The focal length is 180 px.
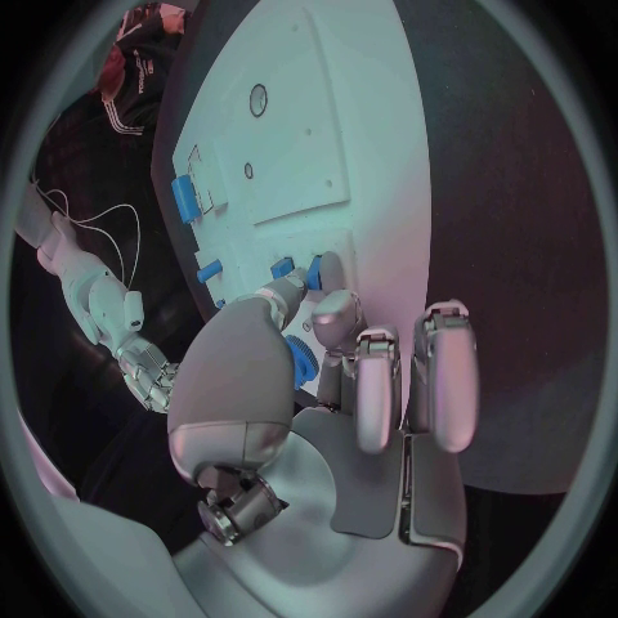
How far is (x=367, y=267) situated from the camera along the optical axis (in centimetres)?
11.9

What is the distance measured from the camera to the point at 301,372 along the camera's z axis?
22.0 centimetres

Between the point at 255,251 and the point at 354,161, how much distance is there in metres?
0.13

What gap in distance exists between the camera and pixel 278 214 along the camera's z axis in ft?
0.45

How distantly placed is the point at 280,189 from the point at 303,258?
0.05m

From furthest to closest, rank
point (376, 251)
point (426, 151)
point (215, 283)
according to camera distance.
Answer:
point (215, 283) → point (376, 251) → point (426, 151)

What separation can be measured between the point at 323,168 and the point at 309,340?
0.484ft

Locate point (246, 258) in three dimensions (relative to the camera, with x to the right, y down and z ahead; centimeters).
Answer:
(-8.0, -5.1, 20.3)

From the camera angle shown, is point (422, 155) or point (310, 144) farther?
point (310, 144)

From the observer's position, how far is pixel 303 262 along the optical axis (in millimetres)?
145

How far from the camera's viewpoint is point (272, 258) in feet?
0.55

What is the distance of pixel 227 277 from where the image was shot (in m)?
0.25

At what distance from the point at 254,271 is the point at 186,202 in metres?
0.15

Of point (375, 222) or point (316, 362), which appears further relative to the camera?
point (316, 362)

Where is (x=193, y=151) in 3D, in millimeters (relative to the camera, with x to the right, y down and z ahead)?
(-151, -162, 158)

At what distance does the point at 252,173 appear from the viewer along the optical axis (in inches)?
5.21

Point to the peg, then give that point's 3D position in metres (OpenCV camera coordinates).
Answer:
(313,271), at (0.001, -0.022, 0.123)

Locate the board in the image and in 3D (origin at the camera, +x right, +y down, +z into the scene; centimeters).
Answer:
[298,155], at (-1.0, -8.5, 10.3)

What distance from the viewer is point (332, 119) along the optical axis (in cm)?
8.1
